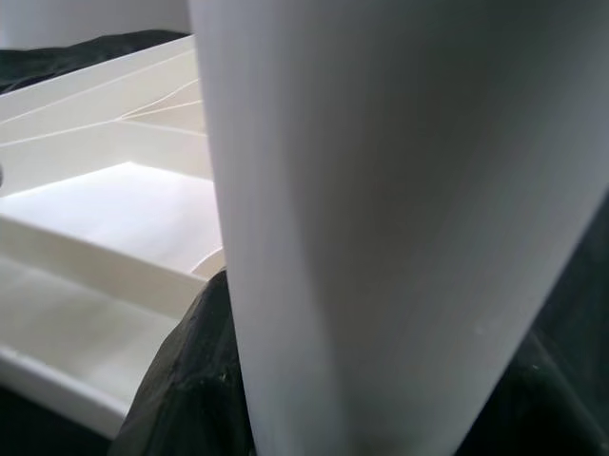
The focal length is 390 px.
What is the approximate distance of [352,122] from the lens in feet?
0.173

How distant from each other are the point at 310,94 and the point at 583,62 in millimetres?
35

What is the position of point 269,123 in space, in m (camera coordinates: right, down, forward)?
(-0.005, -0.015, 0.059)

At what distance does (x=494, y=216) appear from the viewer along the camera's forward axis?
5.6 cm

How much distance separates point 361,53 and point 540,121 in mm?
26

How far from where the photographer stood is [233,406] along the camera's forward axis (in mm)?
60

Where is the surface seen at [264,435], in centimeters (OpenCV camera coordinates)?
(-0.7, 3.5, 6.4)

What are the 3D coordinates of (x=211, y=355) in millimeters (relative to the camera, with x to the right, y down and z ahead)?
(-15, 21, 60)

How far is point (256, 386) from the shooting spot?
0.207ft

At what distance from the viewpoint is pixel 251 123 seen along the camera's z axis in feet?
0.199

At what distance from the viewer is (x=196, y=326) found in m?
0.065

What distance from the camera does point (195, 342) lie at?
0.204 ft

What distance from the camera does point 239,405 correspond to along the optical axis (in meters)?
0.060

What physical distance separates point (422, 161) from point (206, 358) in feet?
0.143

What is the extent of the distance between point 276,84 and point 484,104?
0.028m

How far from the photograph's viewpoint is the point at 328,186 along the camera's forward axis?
5.7 centimetres

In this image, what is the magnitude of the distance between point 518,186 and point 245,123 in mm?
42
